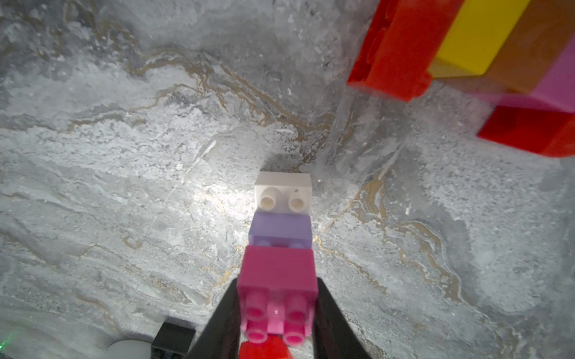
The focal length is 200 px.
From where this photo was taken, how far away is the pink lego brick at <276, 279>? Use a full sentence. From where the picture was taken, the pink lego brick at <276, 279> is about 8.1 centimeters away.
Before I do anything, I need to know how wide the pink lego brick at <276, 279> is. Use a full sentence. The pink lego brick at <276, 279> has a width of 3.1 centimeters.
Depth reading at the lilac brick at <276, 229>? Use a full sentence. The estimated depth of the lilac brick at <276, 229> from the camera is 10.1 centimeters.
